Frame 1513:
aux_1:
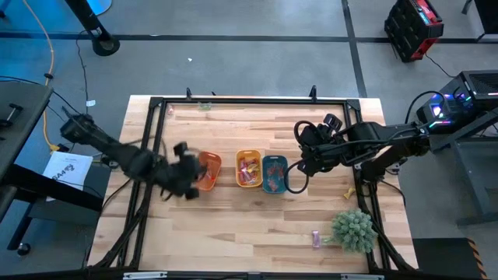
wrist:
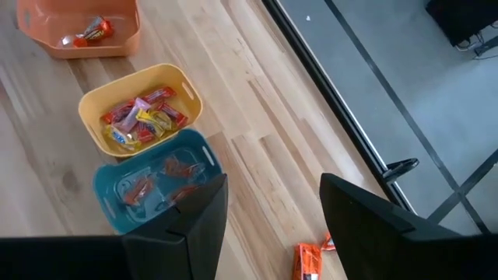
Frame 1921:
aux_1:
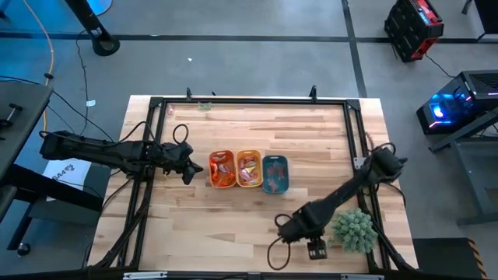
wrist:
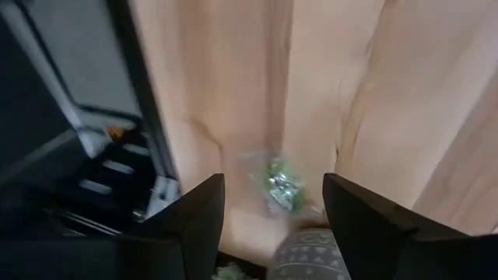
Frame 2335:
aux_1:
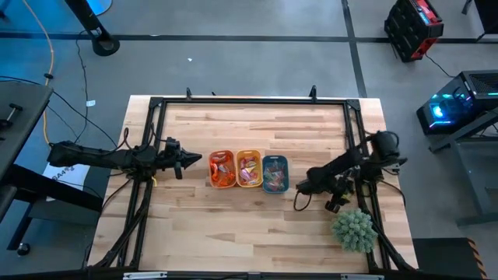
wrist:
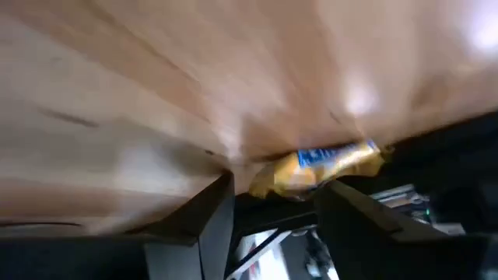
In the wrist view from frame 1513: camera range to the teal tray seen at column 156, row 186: 38.8cm
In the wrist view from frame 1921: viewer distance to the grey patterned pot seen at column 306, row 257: 17.3cm
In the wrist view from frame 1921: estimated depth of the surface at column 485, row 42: 10.6cm
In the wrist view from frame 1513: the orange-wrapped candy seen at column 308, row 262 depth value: 41.3cm
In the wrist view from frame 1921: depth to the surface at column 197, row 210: 7.2cm
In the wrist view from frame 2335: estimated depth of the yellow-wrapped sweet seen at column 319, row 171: 10.0cm
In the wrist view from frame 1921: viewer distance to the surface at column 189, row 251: 6.4cm
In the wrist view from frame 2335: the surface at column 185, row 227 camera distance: 6.2cm
